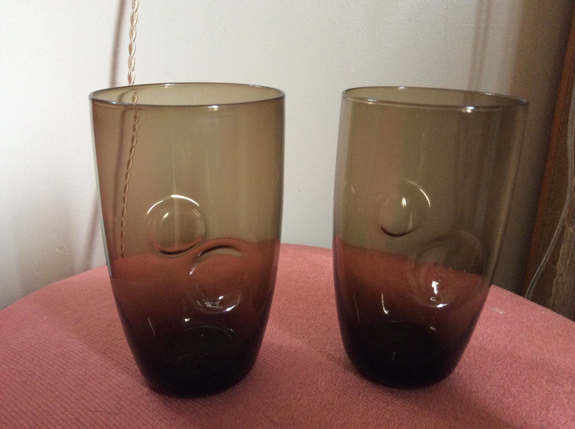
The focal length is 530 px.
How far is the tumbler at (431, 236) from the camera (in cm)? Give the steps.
Edges: (435, 88), (408, 385)
Actual size ≈ 13.6 cm
Apparent size = √((435 - 408)² + (385 - 88)²) = 298 px
Distance = focal length · actual size / apparent size = 530 · 13.6 / 298 = 24.2 cm
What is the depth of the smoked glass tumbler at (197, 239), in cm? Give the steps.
Edges: (185, 82), (185, 395)
Actual size ≈ 13.9 cm
Apparent size = 395 - 82 = 313 px
Distance = focal length · actual size / apparent size = 530 · 13.9 / 313 = 23.5 cm
